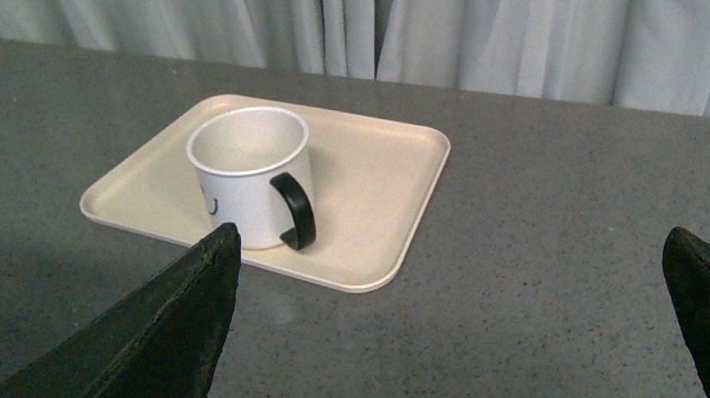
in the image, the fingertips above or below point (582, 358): above
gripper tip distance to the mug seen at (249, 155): 15.3 inches
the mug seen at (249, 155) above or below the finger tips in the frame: above
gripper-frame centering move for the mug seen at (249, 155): 6.1 inches left; 7.2 inches down
